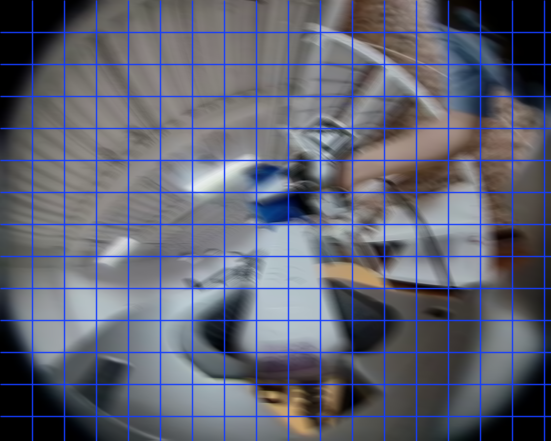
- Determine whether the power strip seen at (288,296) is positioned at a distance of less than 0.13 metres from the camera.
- yes
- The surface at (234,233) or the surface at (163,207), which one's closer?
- the surface at (163,207)
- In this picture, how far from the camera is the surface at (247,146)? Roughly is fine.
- 2.3 metres
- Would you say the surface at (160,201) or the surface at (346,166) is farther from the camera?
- the surface at (160,201)
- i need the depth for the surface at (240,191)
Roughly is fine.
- 3.5 metres
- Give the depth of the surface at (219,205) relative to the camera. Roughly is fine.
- 3.2 metres
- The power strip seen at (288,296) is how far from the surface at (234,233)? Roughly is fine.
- 4.7 metres
